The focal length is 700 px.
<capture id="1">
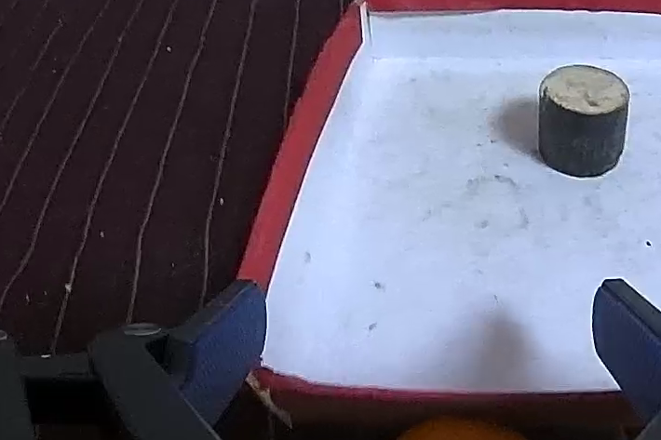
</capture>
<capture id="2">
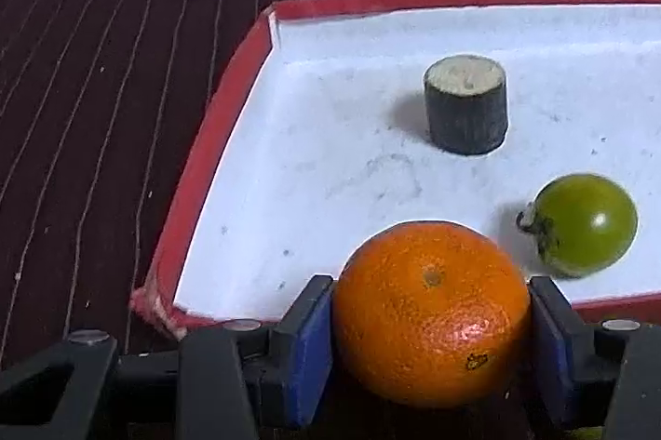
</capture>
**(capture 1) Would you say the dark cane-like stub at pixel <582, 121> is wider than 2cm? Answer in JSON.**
{"answer": true}

